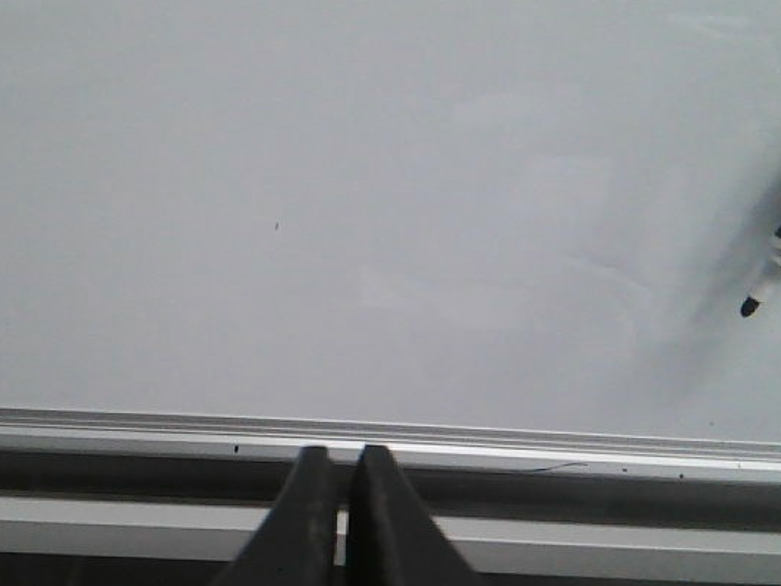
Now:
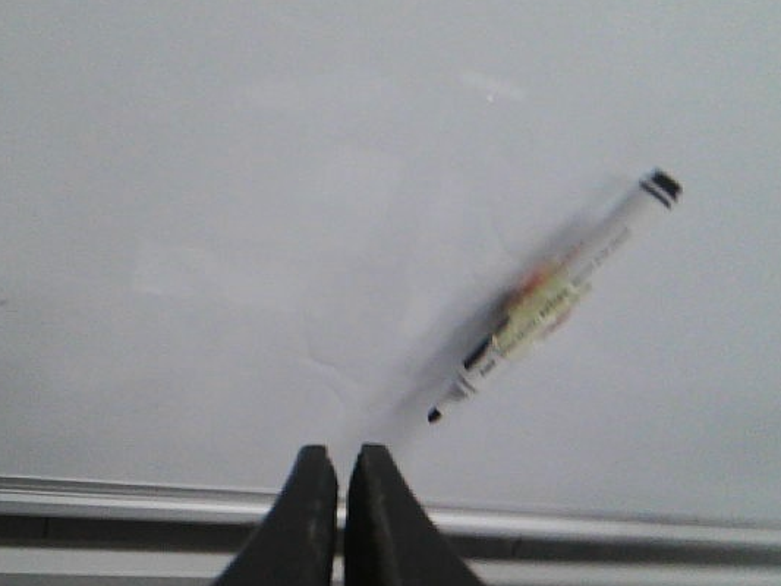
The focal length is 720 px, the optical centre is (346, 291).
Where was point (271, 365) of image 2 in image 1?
[543, 273]
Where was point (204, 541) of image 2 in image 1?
[493, 500]
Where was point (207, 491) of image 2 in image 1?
[490, 434]
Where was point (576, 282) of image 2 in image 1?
out of view
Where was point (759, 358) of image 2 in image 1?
out of view
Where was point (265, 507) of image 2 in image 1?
[557, 449]
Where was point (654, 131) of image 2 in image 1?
out of view
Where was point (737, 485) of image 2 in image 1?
out of view
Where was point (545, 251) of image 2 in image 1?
out of view
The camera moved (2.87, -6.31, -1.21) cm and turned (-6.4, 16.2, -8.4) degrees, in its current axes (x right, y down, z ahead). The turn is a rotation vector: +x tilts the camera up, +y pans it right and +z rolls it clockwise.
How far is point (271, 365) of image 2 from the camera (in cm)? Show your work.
Same point in image 1: (543, 273)
Lens distortion: small
Without the rotation = (543, 273) rotated by (6.4, -16.2, 8.4) degrees = (342, 207)
Shift in y = 207 − 365 = -158 px
Pixels from centre = 207 − 291 = -84 px
Depth = (focal length × move down − pixels from centre × move ahead) ÷ shift = (720 × (-6.31) − (-84) × (-1.21)) ÷ (-158) = (-4543.2 − 101.64) ÷ (-158) = -4644.84 ÷ (-158) = 29.4 cm
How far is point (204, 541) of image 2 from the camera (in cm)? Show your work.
Same point in image 1: (493, 500)
Lens distortion: small
Without the rotation = (493, 500) rotated by (6.4, -16.2, 8.4) degrees = (262, 417)
Shift in y = 417 − 541 = -124 px
Pixels from centre = 417 − 291 = 126 px
Depth = (focal length × move down − pixels from centre × move ahead) ÷ shift = (720 × (-6.31) − 126 × (-1.21)) ÷ (-124) = (-4543.2 − (-152.46)) ÷ (-124) = -4390.74 ÷ (-124) = 35.4 cm
